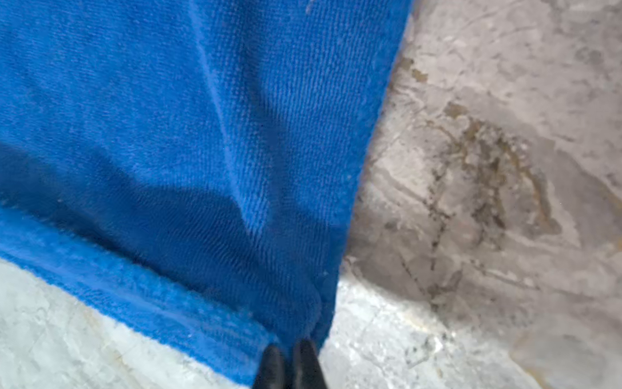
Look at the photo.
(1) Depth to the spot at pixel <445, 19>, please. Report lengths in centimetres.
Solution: 9.4 cm
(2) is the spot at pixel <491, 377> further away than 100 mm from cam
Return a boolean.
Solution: true
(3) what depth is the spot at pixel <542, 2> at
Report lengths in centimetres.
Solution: 8.8 cm
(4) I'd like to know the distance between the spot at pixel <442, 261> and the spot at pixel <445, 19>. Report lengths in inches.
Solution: 2.5 in
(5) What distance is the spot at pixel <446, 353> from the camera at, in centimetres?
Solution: 12.4 cm
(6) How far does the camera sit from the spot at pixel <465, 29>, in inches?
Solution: 3.7 in
